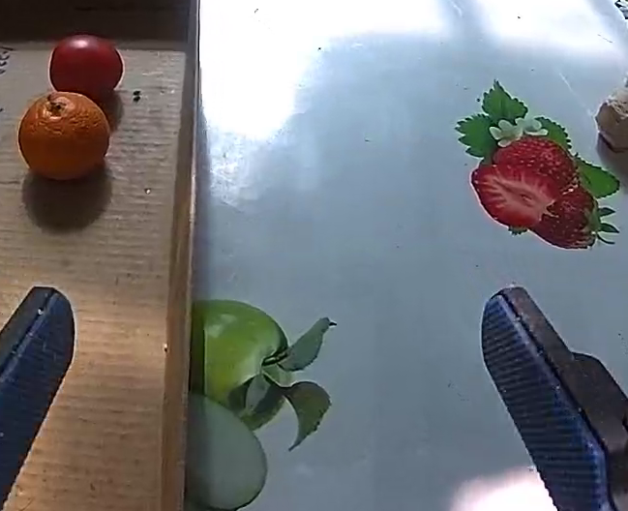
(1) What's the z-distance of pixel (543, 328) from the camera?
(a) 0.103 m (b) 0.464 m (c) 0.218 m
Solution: a
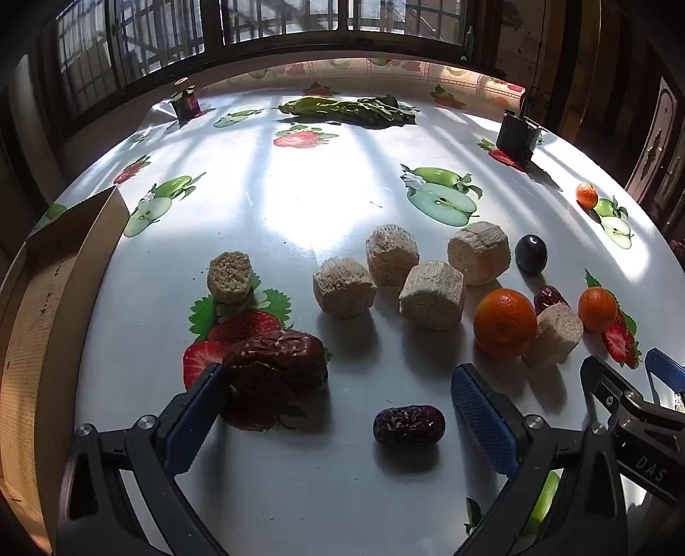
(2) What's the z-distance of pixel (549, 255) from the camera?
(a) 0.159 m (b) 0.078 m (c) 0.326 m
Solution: a
